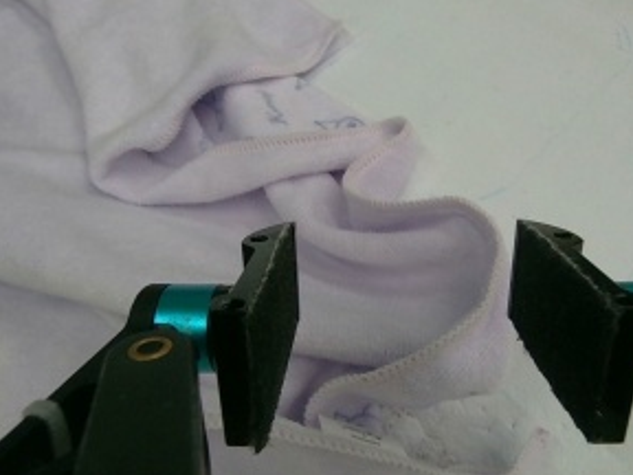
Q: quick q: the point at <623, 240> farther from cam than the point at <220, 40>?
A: nope
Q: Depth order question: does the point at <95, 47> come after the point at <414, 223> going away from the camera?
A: yep
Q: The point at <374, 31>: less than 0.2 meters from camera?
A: nope
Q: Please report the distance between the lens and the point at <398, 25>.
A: about 0.298 meters
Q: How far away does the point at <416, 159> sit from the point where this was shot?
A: about 0.248 meters
